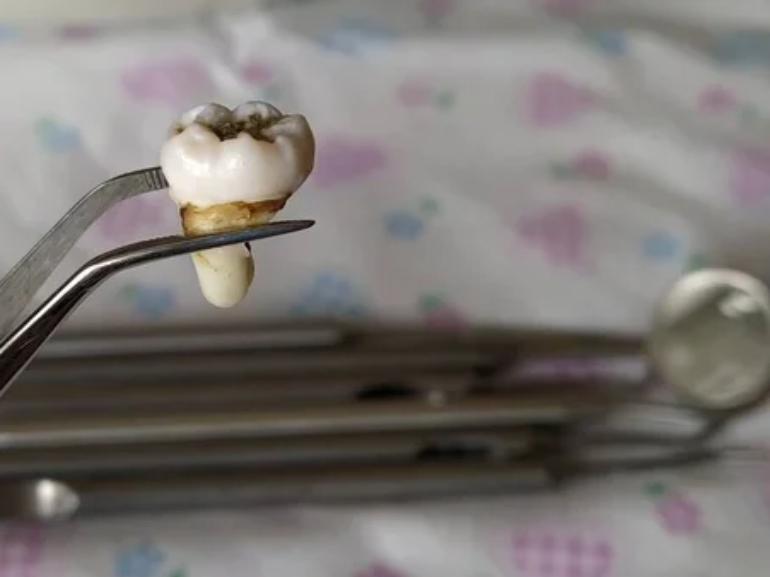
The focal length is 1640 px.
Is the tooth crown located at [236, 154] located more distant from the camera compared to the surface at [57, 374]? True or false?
False.
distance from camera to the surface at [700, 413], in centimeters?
Roughly 17.3 cm.
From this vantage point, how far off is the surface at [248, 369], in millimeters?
Roughly 170 mm.
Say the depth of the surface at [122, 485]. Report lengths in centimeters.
Roughly 16.1 cm.
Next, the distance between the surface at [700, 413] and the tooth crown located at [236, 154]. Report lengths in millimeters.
Roughly 78 mm.
